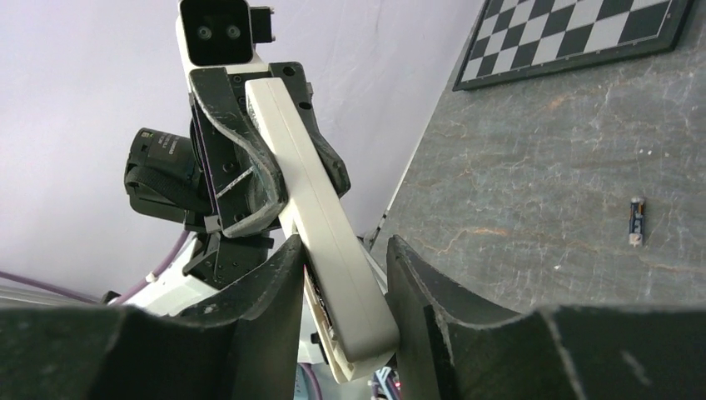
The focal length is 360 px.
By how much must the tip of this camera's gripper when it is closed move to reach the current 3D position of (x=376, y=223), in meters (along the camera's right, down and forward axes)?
(0.058, 0.033, 0.651)

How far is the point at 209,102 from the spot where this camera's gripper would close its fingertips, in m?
0.11

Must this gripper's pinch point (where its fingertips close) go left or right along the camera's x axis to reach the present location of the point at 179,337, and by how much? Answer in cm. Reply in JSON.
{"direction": "left", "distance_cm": 1.9}

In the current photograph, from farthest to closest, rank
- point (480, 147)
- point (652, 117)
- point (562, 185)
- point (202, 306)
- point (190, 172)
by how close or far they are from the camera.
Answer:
point (480, 147), point (562, 185), point (652, 117), point (190, 172), point (202, 306)

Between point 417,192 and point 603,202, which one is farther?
point 417,192

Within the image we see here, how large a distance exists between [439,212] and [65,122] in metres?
0.62

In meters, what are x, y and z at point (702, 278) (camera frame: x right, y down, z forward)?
(0.257, 0.057, 0.261)

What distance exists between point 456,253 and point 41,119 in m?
0.68

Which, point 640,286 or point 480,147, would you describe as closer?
point 640,286

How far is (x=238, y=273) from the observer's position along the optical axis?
12.75 inches

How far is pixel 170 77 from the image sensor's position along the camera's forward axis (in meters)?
0.60

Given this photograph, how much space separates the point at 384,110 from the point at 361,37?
144 mm

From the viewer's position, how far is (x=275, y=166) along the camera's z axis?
0.15m

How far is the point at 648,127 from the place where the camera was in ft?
1.07

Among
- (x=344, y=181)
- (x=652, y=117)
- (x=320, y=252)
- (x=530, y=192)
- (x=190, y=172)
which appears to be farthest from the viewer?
(x=530, y=192)

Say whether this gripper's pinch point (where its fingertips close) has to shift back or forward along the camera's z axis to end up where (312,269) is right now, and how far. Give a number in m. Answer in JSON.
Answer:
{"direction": "back", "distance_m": 0.019}

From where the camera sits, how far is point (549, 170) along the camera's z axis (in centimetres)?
40.7

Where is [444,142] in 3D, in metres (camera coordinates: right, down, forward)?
(0.159, -0.101, 0.615)

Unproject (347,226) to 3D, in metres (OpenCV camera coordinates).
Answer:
(-0.001, 0.009, 0.136)

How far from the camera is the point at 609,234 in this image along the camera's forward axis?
0.33 metres

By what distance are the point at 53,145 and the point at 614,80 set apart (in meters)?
0.79

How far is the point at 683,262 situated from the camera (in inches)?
10.76

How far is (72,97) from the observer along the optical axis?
573mm

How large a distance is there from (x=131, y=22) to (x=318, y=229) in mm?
622

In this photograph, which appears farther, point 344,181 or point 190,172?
point 190,172

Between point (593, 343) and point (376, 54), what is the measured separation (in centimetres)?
72.4

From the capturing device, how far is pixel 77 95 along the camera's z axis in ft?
1.88
